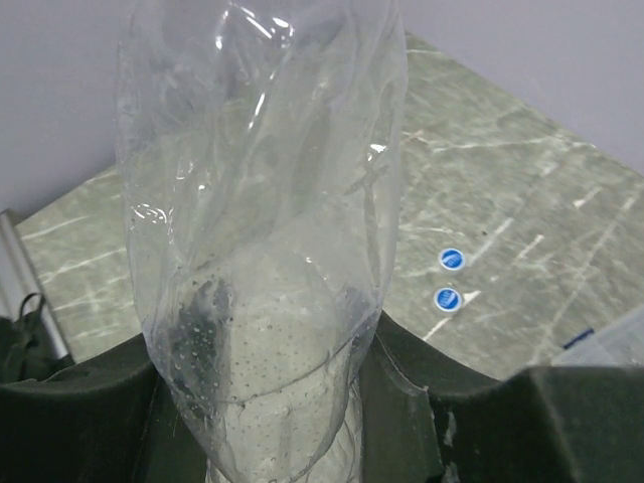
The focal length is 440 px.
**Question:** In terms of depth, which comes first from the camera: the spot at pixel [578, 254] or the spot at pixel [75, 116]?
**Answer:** The spot at pixel [578, 254] is closest.

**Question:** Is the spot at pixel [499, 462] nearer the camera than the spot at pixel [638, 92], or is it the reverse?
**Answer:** That's the spot at pixel [499, 462].

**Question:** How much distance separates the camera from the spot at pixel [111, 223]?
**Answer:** I'd estimate 0.620m.

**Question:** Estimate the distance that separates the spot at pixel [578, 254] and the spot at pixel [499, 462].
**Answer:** About 0.568m.

